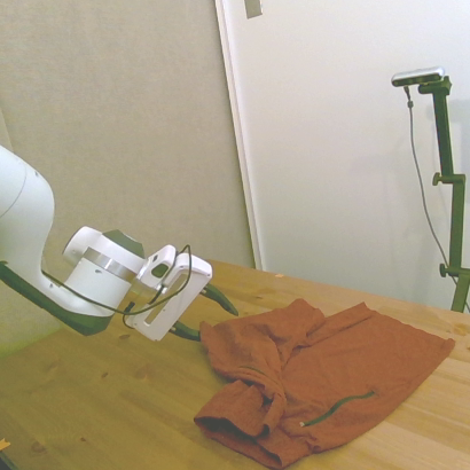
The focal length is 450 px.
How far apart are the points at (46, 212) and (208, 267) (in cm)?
35.3
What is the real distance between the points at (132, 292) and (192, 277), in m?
0.113
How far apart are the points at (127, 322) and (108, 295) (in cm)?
20.3
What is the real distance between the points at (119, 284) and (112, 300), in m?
0.028
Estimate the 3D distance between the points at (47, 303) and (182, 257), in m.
0.265
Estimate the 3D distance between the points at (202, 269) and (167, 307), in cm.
11.0
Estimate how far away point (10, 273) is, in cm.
60.2
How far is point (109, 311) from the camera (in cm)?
74.9
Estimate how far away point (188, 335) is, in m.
0.937
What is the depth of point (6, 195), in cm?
54.1
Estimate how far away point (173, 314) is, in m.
0.906
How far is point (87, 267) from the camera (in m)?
0.740
